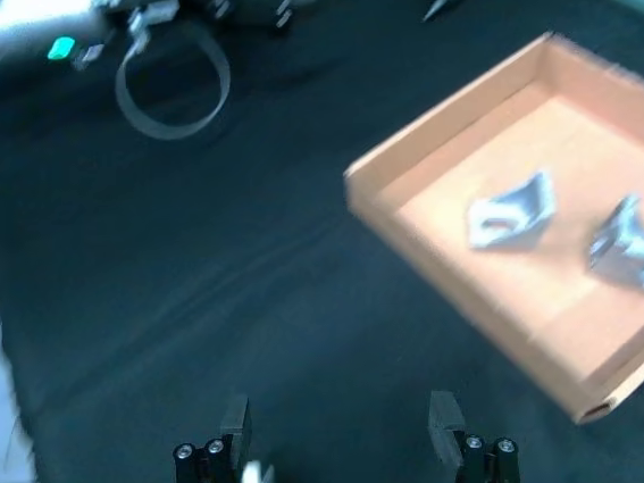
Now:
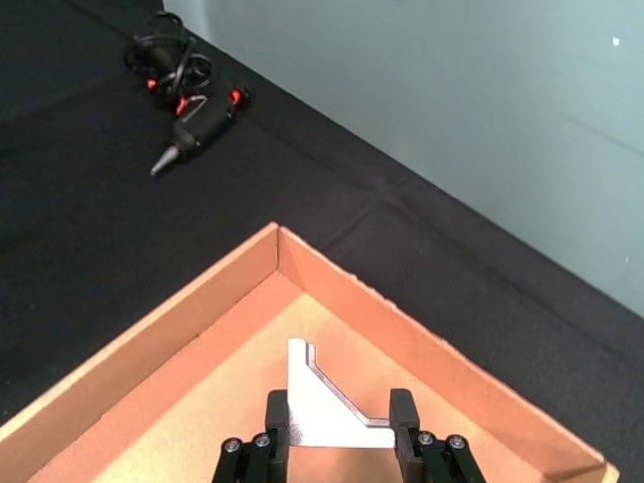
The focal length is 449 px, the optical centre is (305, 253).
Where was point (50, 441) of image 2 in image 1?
[398, 164]
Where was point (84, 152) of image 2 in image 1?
[363, 7]
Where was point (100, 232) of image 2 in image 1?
[389, 59]
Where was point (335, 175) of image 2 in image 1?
[574, 17]
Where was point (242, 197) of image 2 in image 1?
[494, 35]
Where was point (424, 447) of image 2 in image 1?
on the gripper
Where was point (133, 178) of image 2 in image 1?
[405, 24]
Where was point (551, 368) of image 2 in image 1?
out of view
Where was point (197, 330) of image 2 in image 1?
[477, 115]
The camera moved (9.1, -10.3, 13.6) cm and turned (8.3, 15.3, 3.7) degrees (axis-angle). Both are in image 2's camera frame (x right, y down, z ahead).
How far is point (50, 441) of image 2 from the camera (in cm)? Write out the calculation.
Match in image 1: (398, 164)
Lens distortion: small
Corrected for the turn = (398, 164) rotated by (-8.3, -15.3, -3.7) degrees = (272, 230)
Disparity in x = 272 - 50 = 222 px
Pixels from centre = 272 - 305 = -33 px
Depth = (focal length × move right - pixels from centre × move ahead) / disparity = (449 × 9.1 - (-33) × 13.6) / 222 = (4085.9 - (-448.8)) / 222 = 4534.7 / 222 = 20.4 cm
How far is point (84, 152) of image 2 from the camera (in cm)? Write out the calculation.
Match in image 1: (363, 7)
Lens distortion: small
Corrected for the turn = (363, 7) rotated by (-8.3, -15.3, -3.7) degrees = (229, 86)
Disparity in x = 229 - 84 = 145 px
Pixels from centre = 229 - 305 = -76 px
Depth = (focal length × move right - pixels from centre × move ahead) / disparity = (449 × 9.1 - (-76) × 13.6) / 145 = (4085.9 - (-1033.6)) / 145 = 5119.5 / 145 = 35.3 cm
